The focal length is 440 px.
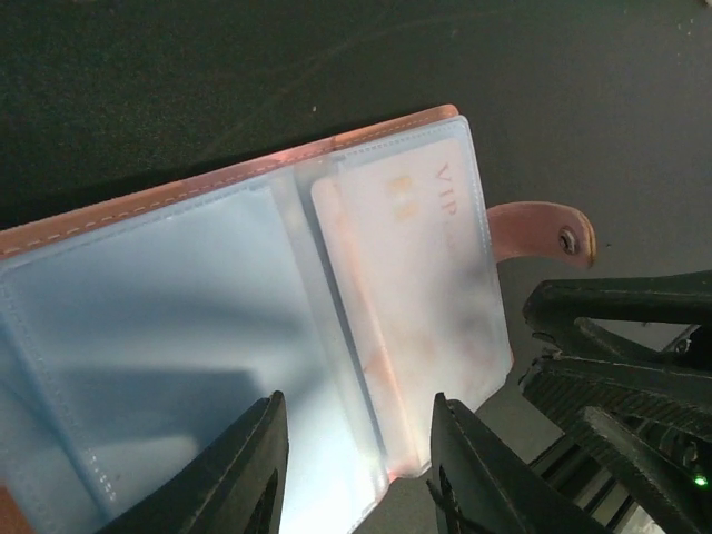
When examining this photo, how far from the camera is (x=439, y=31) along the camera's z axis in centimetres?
14.7

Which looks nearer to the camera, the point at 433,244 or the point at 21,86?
the point at 21,86

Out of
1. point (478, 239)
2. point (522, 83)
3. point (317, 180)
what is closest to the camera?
point (317, 180)

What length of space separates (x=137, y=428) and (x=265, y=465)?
2.6 centimetres

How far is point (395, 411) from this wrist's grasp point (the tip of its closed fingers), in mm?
29

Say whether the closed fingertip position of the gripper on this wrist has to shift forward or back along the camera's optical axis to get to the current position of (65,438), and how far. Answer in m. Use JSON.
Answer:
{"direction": "back", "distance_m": 0.022}

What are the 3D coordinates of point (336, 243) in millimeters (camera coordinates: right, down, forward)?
(-5, -7, 106)

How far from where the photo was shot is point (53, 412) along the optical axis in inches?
2.84

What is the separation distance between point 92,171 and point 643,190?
32.6 cm

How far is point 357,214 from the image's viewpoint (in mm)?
110

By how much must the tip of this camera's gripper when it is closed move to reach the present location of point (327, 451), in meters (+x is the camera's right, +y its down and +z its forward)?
(-0.008, 0.012, 0.014)

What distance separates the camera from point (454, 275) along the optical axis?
13.8cm

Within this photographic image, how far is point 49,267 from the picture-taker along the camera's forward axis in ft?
0.233

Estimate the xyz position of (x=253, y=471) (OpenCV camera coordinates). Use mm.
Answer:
(-16, 31, 68)

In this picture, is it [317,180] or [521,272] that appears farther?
[521,272]

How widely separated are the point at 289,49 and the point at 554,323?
0.365 ft

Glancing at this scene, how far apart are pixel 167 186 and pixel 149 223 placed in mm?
11

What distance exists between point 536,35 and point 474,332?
137 millimetres

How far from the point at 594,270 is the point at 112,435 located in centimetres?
24.4

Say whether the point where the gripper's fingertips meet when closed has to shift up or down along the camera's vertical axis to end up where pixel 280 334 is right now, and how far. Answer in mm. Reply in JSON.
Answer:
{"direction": "up", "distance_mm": 19}

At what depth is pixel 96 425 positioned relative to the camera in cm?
7.6

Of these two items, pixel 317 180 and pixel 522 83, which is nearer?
pixel 317 180

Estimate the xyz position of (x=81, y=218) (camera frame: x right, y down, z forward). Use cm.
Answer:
(-4.9, -0.9, 7.7)

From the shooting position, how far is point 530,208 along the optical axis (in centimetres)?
15.2

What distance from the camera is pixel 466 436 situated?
72 millimetres

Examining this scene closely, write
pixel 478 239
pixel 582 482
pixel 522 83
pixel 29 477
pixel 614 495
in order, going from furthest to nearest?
pixel 614 495 > pixel 582 482 > pixel 522 83 > pixel 478 239 > pixel 29 477

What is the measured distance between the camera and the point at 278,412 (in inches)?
3.42
